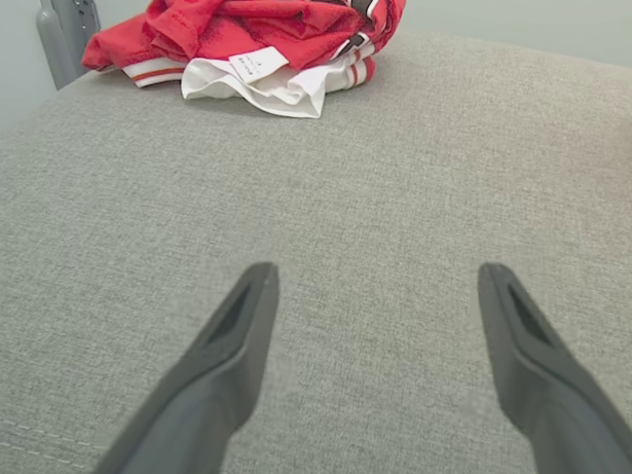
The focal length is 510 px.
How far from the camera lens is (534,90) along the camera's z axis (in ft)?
1.259

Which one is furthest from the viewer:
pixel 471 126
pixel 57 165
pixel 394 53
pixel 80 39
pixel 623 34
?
pixel 80 39

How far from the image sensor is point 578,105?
366 mm

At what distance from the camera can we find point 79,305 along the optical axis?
0.757ft

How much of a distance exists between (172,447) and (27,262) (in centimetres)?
21.4

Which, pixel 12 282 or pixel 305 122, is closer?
pixel 12 282

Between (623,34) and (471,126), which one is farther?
(623,34)

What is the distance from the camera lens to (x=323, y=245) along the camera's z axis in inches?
9.89

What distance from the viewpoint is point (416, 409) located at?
19.8 centimetres

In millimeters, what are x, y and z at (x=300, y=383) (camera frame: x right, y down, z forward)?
(-6, 60, 206)

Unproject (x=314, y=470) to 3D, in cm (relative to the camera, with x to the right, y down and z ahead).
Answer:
(0.0, 9.0, 19.0)

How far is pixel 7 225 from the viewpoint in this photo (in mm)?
264

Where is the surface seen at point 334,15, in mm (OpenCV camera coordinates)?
(12, -141, 323)

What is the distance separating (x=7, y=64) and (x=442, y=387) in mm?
805

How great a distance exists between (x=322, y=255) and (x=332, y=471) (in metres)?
0.100

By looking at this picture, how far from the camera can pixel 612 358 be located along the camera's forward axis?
208 mm

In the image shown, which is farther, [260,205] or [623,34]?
[623,34]

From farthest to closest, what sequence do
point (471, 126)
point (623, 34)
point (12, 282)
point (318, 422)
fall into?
point (623, 34), point (471, 126), point (12, 282), point (318, 422)

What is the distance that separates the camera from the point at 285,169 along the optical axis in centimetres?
29.3

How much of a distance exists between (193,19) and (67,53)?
0.636 metres

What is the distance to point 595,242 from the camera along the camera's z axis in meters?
0.254

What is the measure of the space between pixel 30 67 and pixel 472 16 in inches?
26.98

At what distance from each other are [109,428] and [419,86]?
12.01 inches
